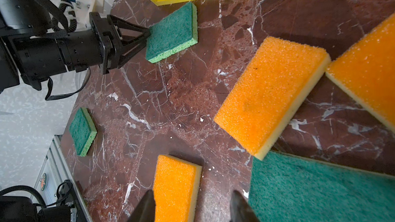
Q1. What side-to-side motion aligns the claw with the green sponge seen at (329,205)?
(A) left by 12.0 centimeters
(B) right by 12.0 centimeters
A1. B

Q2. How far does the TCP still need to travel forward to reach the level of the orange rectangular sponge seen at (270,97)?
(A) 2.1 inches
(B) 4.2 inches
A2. B

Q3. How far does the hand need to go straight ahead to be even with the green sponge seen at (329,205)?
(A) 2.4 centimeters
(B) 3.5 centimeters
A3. B

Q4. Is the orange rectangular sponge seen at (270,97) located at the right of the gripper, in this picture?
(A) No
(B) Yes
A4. B

